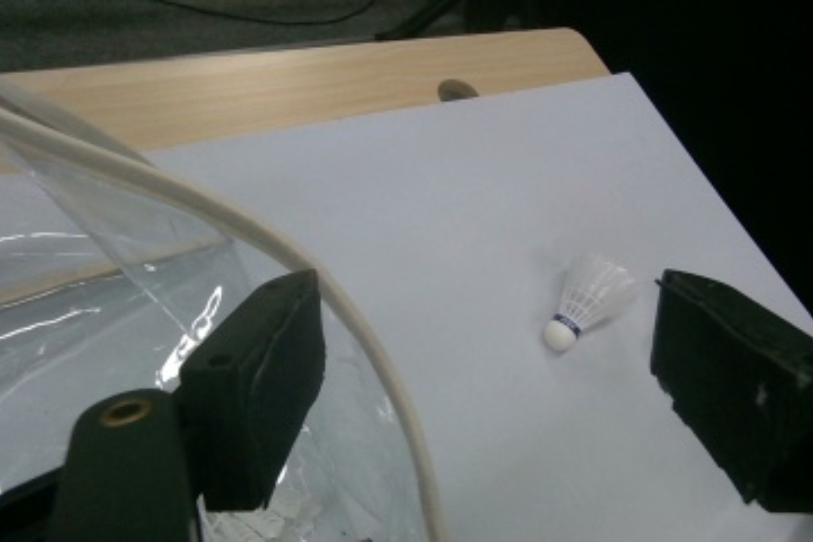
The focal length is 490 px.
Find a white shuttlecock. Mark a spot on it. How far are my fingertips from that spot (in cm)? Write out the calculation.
Where the fingertips would meet: pixel (483, 299), depth ≈ 11.2 cm
White shuttlecock: pixel (599, 283), depth ≈ 38.7 cm
Ahead = object depth - fingertip depth = 38.7 - 11.2 = 27.5 cm
Right of the fingertips ≈ 11.9 cm
Down from the fingertips ≈ 0.4 cm
Distance = sqrt(ahead^2 + right^2 + down^2) = sqrt(27.5^2 + 11.9^2 + 0.4^2) = 30.0 cm
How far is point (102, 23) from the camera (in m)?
1.162
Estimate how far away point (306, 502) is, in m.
0.285
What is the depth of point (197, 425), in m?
0.065
